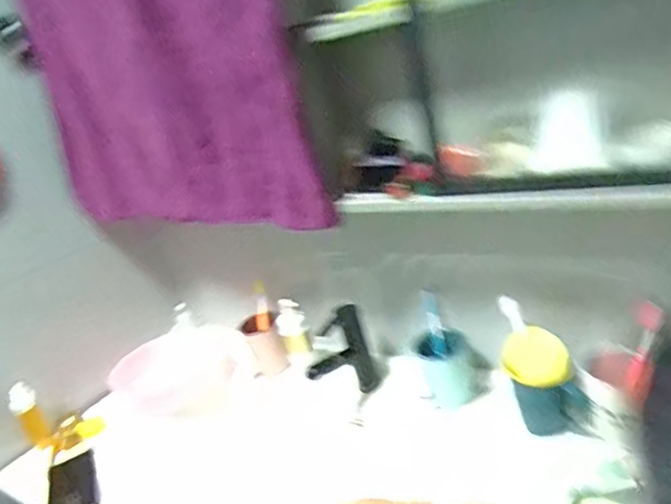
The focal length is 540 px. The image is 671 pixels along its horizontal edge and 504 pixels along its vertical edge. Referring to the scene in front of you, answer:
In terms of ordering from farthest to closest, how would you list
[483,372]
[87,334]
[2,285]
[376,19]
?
[87,334] > [2,285] > [483,372] > [376,19]

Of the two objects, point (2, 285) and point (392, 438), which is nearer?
point (392, 438)

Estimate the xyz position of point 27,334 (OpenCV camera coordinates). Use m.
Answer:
(-0.692, 0.186, 1.220)

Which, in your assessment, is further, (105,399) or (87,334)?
(87,334)

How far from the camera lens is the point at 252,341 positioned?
106.3 centimetres

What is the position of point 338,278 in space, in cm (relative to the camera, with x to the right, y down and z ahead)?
(0.6, 6.2, 127.2)

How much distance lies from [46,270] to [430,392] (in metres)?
0.803

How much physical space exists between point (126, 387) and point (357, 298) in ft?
1.727

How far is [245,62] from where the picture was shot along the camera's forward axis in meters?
0.803

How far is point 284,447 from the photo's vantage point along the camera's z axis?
1136 mm

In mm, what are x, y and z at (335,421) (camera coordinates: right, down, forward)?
(0, 318, 1020)

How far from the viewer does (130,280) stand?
117.0 centimetres

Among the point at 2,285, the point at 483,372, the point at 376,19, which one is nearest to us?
the point at 376,19

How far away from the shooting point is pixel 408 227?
46.49 inches

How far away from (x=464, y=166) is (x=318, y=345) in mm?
502

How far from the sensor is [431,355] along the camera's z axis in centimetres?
86.0

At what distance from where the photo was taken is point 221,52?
0.766 meters

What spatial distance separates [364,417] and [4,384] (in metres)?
0.856

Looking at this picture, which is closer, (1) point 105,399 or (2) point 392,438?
(2) point 392,438

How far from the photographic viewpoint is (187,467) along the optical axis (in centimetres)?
115.3

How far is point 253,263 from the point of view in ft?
4.956

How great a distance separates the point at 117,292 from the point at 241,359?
324 mm

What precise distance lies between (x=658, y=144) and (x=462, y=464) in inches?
22.38
